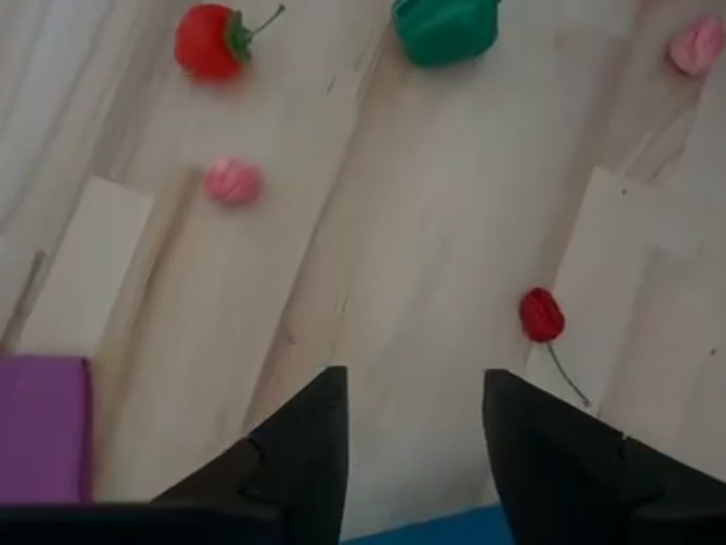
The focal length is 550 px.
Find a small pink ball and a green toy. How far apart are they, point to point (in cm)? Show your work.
Small pink ball: at (232, 178), depth ≈ 30.8 cm
Green toy: at (447, 21), depth ≈ 28.9 cm
Difference in the image plane ≈ 14.2 cm
Depth difference = 30.8 - 28.9 = 1.9 cm
Total distance = sqrt(difference in the image plane^2 + depth difference^2) = sqrt(14.2^2 + 1.9^2) = 14.3 cm
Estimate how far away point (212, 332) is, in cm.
31.0
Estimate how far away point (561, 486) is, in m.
0.07
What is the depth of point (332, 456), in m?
0.08
